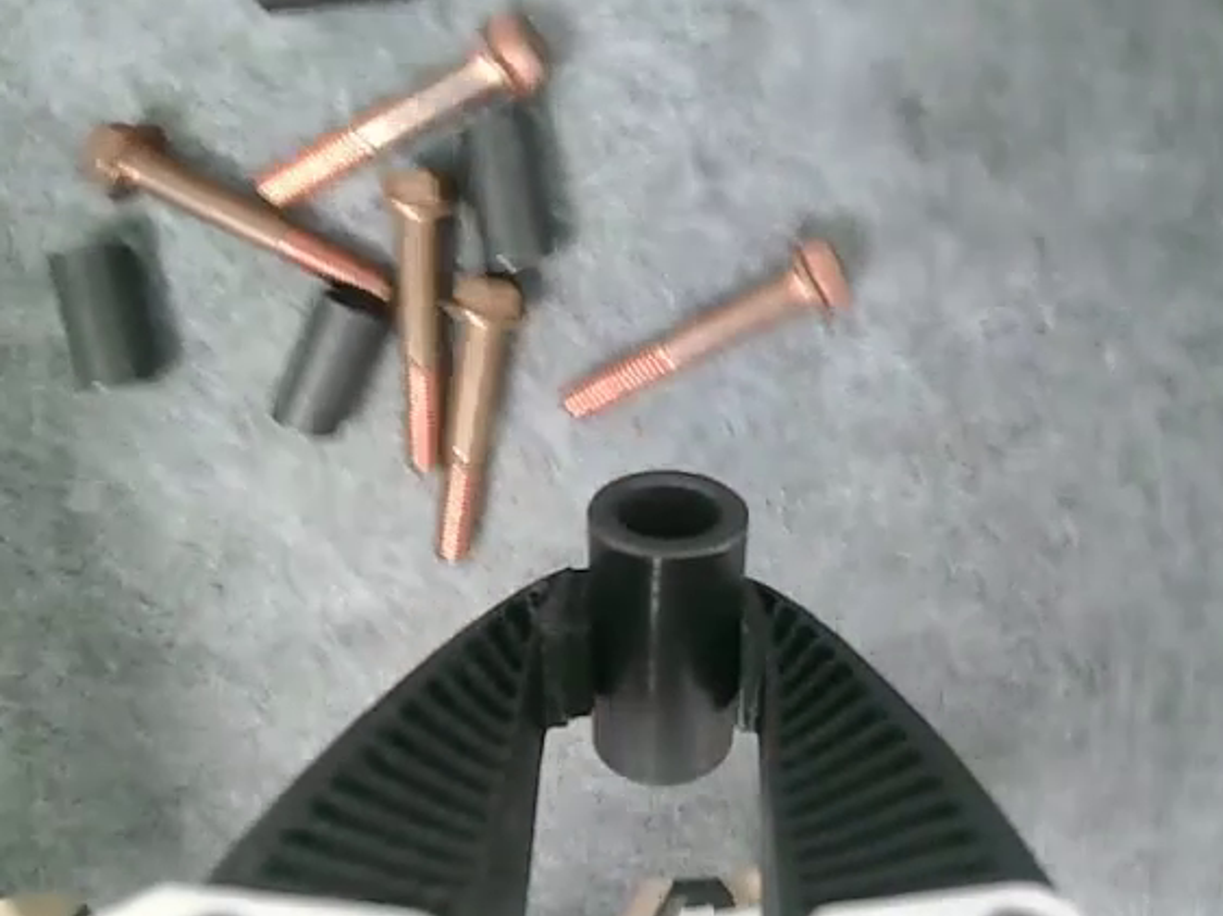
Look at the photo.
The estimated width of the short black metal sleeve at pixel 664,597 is 18 millimeters.
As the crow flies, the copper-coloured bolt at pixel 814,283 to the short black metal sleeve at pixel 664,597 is 127 millimeters.
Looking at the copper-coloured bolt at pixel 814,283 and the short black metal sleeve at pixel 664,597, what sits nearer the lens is the short black metal sleeve.
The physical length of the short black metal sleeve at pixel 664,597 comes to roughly 41 millimeters.
